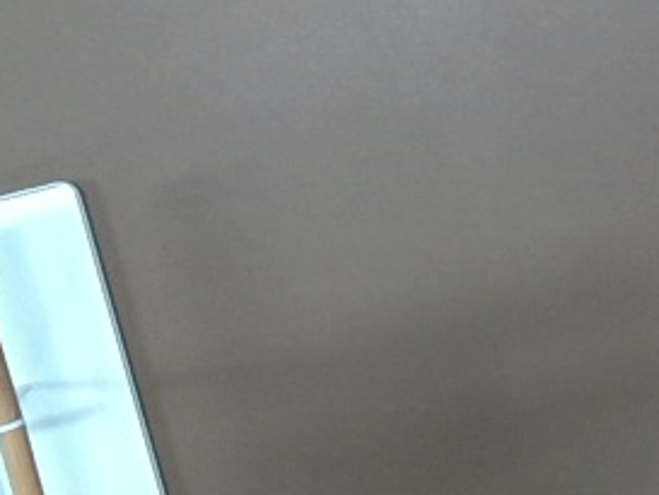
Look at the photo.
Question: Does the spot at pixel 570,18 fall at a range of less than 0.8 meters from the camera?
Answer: Yes.

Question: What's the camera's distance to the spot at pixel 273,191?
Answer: 0.576 meters.

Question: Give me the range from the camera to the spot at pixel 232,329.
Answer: 0.593 meters.

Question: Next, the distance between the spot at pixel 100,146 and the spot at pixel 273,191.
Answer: 0.111 meters.

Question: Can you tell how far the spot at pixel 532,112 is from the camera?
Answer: 0.546 meters.

